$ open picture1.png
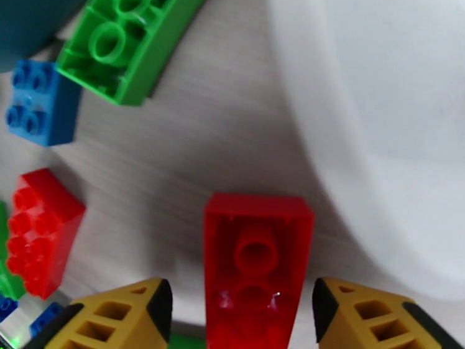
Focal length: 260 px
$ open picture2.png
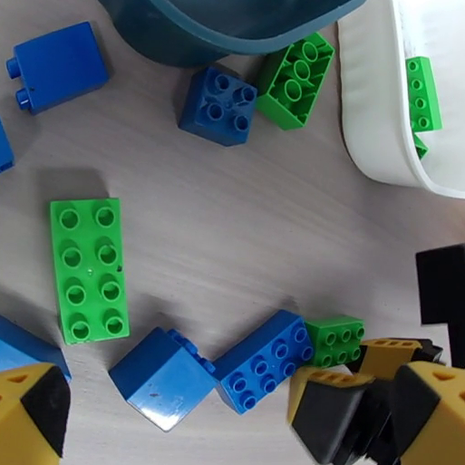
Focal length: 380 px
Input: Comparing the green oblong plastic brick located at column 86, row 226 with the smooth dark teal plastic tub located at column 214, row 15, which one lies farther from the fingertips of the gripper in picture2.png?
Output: the smooth dark teal plastic tub
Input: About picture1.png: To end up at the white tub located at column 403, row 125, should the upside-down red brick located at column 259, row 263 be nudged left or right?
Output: right
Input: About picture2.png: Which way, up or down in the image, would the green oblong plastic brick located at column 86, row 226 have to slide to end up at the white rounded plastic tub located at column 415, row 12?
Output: up
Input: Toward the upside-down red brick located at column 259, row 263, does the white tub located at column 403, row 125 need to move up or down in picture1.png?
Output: down
